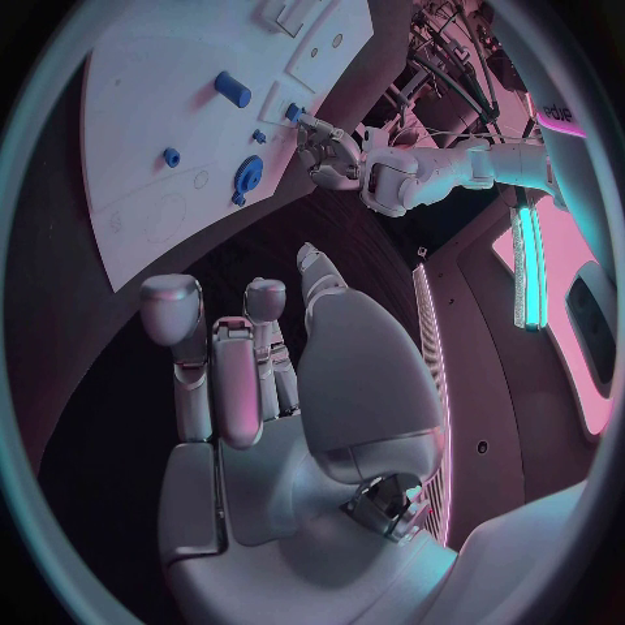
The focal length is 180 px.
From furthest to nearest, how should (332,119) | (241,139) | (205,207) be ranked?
(332,119) → (205,207) → (241,139)

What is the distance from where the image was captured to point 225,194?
25.8 centimetres

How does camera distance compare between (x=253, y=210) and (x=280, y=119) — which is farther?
(x=253, y=210)

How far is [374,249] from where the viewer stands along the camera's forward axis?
1.960 metres

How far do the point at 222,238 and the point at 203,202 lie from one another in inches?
5.61

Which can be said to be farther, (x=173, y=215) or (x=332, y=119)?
(x=332, y=119)

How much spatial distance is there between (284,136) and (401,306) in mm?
2093

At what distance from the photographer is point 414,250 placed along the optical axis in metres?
2.769

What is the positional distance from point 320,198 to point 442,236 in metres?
2.527

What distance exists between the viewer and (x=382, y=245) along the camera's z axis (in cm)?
220.4

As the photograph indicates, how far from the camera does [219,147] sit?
0.557 ft

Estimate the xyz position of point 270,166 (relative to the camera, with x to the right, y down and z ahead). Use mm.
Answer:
(-77, -244, 313)

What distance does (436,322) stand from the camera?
6.721 feet

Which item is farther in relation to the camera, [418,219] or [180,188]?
[418,219]

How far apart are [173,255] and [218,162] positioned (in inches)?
5.74

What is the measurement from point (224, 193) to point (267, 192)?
0.168m

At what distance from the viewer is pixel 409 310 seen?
2.116 m

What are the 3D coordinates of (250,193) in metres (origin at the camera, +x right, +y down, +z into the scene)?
(-0.120, -0.202, 0.330)

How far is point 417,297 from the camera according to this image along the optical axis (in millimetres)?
2560

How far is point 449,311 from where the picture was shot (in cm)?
193.8

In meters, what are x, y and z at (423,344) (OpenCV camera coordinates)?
(1.579, 0.354, 2.055)

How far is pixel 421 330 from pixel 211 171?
270.1cm

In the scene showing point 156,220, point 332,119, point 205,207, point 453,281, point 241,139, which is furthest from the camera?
point 453,281
